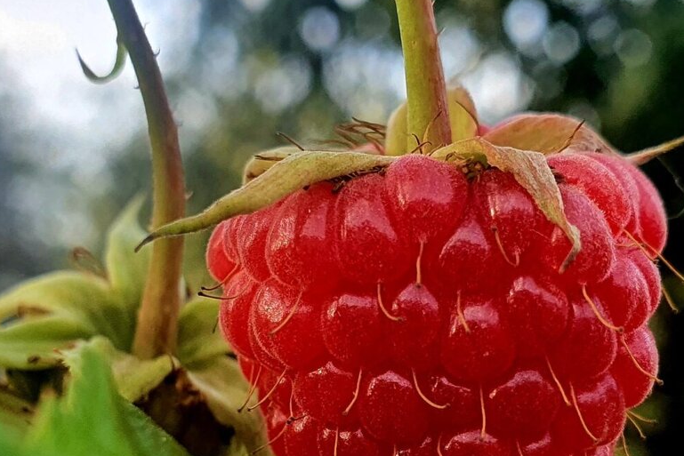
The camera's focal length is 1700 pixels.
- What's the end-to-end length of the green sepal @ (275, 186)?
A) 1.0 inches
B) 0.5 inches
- B
